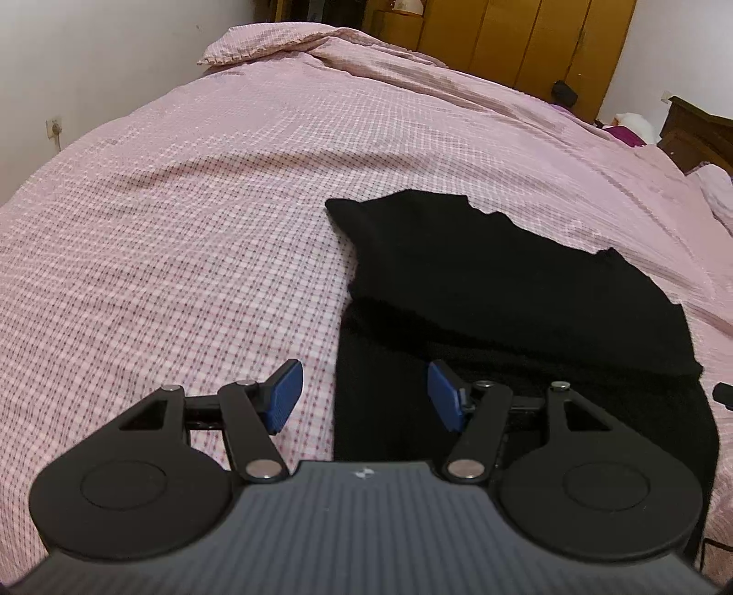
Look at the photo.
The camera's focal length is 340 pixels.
Q1. What is the true 3D distance from the surface at x=594, y=70 to the surface at x=151, y=279?
1: 159.5 cm
2: 338.9 cm
A1. 2

Q2. how far away is the surface at x=533, y=17 from the camera in this shot
1: 190.5 cm
2: 23.8 cm
3: 47.5 cm
4: 95.2 cm
A2. 1

Q3. which is nearer, the surface at x=405, y=36 or the surface at x=425, y=116
1: the surface at x=405, y=36
2: the surface at x=425, y=116
A3. 2

Q4. How far away from the viewer does the surface at x=102, y=415 sit?
1: 16.8 cm
2: 8.4 cm
3: 4.2 cm
4: 2.1 cm
A4. 1

Q5. Work out how far the surface at x=151, y=279 is from the camera's viewpoint.
1: 24.5 cm
2: 11.8 cm
A5. 1

Q6. For the surface at x=289, y=316 and the surface at x=594, y=70, whose distance to the camera is larger?
1: the surface at x=289, y=316
2: the surface at x=594, y=70
A6. 2

